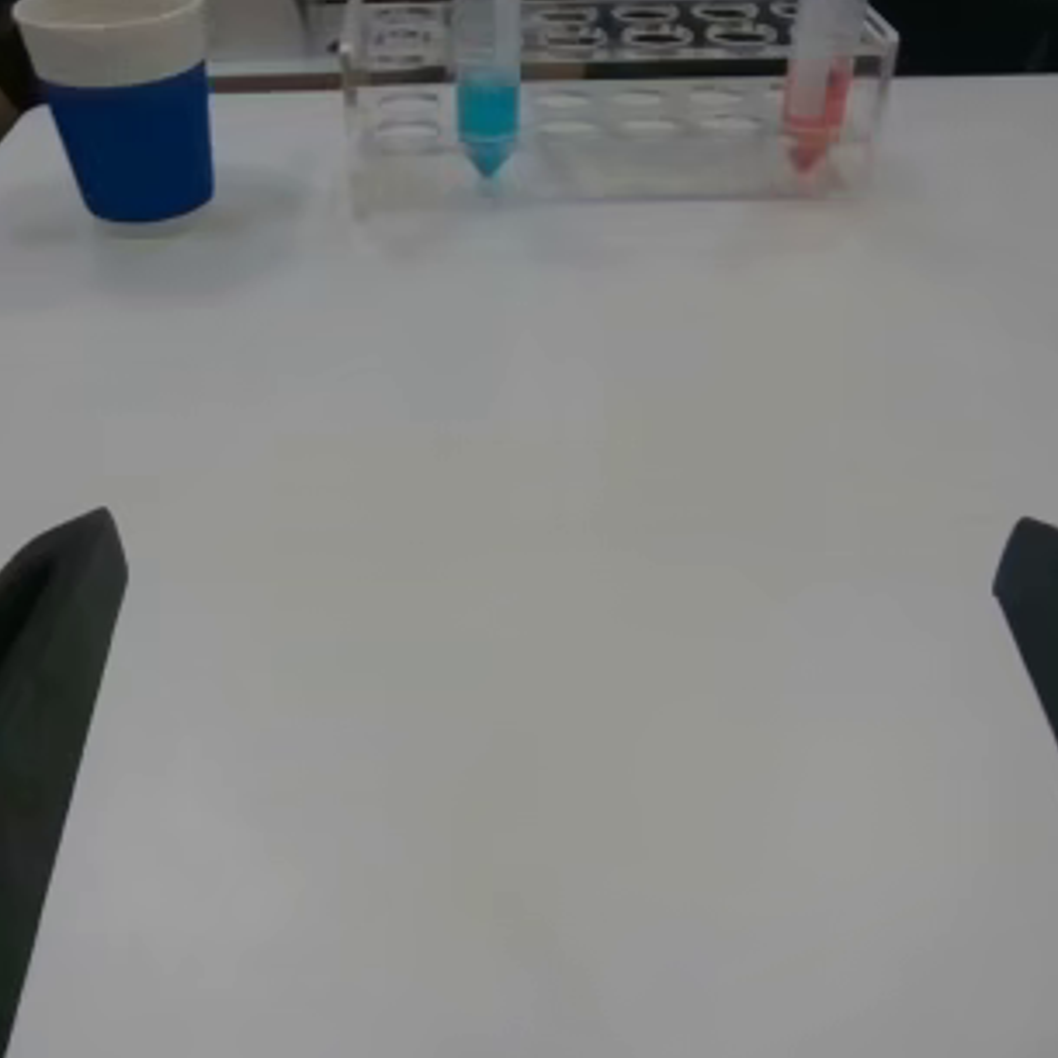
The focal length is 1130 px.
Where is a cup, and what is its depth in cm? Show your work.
Position in the image: (119, 147)
Opposite edges: (51, 104), (207, 96)
Size in the image = sqrt((207 - 51)^2 + (104 - 96)^2) = 156 px
True size ≈ 6.3 cm
Depth = focal length * true size / size in the image = 1130 * 6.3 / 156 = 45.6 cm
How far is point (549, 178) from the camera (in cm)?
51.1
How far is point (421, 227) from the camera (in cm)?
50.3
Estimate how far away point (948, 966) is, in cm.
24.1
